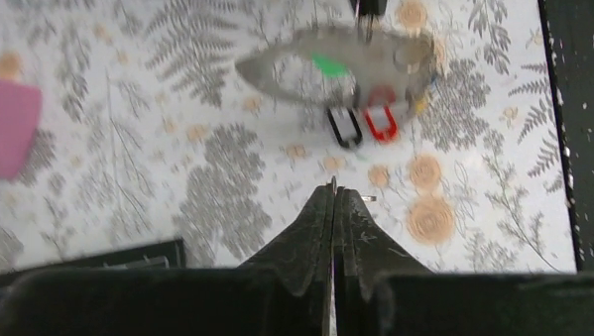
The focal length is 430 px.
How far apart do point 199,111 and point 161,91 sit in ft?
0.15

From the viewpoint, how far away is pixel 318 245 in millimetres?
92

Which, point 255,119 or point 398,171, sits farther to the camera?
point 255,119

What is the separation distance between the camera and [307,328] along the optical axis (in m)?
0.05

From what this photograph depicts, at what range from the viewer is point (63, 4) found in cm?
45.7

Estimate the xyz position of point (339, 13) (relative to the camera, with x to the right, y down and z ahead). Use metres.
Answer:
(0.041, -0.146, 0.394)

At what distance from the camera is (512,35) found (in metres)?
0.36

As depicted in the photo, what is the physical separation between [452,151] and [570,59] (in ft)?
0.43

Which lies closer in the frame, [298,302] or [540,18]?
[298,302]

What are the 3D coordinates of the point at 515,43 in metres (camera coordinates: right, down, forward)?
(0.195, -0.112, 0.356)

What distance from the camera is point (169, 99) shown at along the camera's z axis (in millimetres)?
418

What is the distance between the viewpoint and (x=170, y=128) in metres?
0.41

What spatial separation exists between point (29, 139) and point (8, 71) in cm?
8.0

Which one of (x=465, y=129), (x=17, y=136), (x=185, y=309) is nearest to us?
(x=185, y=309)

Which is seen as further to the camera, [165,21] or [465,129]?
[165,21]

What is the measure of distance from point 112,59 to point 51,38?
0.07 m

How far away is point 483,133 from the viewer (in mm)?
352

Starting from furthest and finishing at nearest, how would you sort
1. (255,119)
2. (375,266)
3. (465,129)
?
(255,119) > (465,129) > (375,266)

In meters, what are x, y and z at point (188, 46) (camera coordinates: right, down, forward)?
(-0.103, -0.119, 0.421)

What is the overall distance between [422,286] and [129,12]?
0.47 metres

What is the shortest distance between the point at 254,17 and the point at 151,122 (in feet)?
0.46

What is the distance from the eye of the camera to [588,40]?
1.117 ft

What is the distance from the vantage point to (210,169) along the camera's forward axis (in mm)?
399
